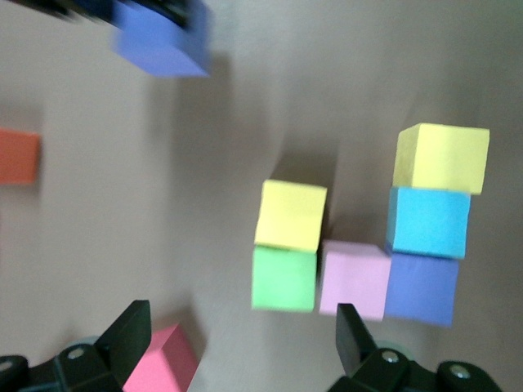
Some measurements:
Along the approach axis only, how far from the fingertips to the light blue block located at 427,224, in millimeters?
129 millimeters

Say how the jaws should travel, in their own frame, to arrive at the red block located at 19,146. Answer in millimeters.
266 millimeters left, 105 millimeters up, 200 millimeters forward

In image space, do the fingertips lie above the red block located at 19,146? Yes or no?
No

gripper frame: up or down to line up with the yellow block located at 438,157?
Up

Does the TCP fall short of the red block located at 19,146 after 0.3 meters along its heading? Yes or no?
No

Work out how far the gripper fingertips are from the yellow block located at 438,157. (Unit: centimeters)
23.4 centimeters

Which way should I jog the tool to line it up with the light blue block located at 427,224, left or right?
Right

